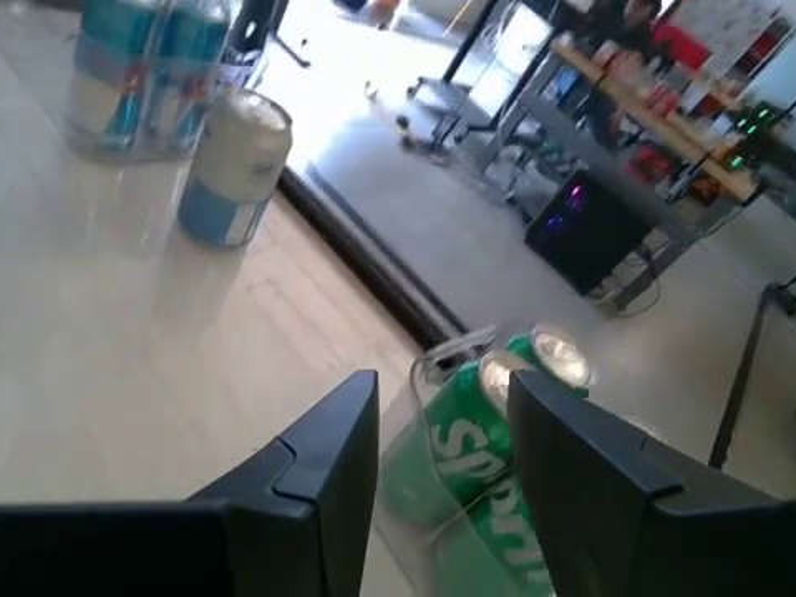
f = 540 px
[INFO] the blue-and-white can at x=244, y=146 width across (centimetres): 6.1
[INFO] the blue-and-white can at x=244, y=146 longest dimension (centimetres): 12.4
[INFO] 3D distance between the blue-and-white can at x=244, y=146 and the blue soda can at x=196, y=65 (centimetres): 12.9
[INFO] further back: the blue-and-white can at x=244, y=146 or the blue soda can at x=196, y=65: blue soda can
